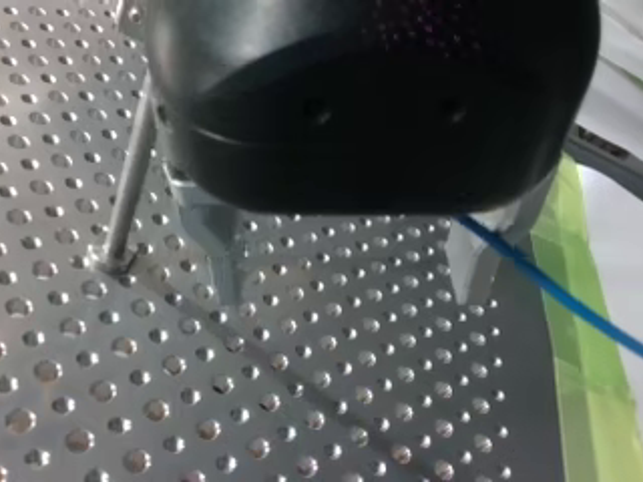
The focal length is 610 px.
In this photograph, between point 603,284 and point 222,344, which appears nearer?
point 222,344

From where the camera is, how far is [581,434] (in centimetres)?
30.3

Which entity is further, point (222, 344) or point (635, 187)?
point (635, 187)

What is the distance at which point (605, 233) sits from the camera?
441mm

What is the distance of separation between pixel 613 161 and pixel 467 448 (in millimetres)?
375

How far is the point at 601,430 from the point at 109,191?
267 mm

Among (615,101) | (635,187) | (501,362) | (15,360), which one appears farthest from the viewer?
(615,101)

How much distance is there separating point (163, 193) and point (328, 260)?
87 millimetres

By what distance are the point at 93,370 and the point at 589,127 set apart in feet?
1.612

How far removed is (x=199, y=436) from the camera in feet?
0.723

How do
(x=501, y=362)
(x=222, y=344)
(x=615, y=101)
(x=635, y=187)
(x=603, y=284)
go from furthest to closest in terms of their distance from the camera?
(x=615, y=101)
(x=635, y=187)
(x=603, y=284)
(x=501, y=362)
(x=222, y=344)

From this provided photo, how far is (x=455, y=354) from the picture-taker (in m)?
0.302

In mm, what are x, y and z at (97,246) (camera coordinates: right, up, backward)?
(-94, -2, -255)

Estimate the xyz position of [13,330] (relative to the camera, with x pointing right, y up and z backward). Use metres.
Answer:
(-0.111, -0.032, -0.217)

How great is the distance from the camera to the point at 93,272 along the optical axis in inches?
9.71

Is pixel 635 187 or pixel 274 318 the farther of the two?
pixel 635 187

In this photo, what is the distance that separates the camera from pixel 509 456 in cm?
27.4

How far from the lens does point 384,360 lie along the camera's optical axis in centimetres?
28.0

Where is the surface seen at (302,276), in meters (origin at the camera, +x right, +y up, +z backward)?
(-0.009, -0.017, -0.293)

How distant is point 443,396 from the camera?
281 mm

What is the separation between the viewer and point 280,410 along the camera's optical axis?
0.791ft

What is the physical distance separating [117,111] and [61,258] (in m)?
0.103

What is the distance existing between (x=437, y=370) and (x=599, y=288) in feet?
0.534
